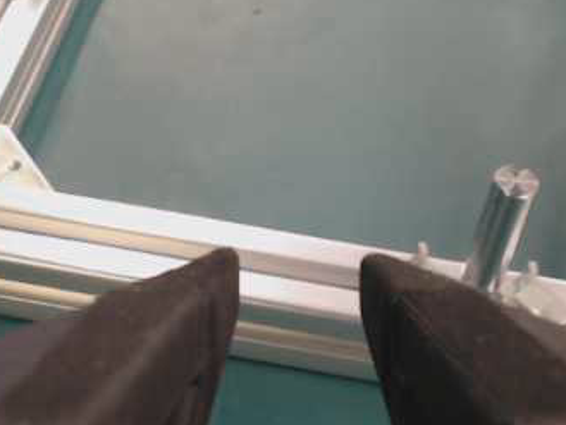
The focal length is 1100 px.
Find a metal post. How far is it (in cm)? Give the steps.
Position in the image: (499, 227)
Opposite edges: (479, 221), (522, 235)
Size in pixels = √((522 − 479)² + (235 − 221)²) = 45 px
Real size ≈ 1.2 cm
Depth = focal length × real size / size in pixels = 1100 × 1.2 / 45 = 29.3 cm
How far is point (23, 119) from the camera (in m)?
0.400
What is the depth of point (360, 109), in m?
0.424
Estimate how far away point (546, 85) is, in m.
0.442
